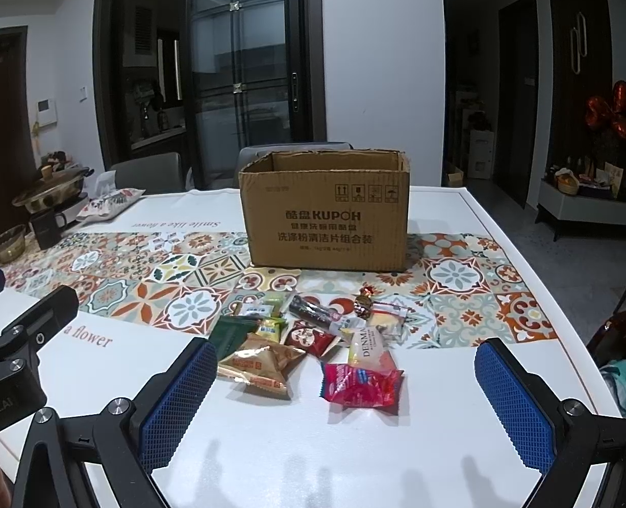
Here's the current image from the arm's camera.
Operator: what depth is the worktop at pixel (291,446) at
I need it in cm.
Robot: The depth is 23.1 cm.
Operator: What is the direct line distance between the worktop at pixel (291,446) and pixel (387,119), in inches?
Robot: approx 58.9 in
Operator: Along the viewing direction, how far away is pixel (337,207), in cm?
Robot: About 41.0 cm from the camera.
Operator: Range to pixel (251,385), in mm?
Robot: 292 mm.
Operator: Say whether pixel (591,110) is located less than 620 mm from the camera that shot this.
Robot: nope
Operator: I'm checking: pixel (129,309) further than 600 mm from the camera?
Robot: nope
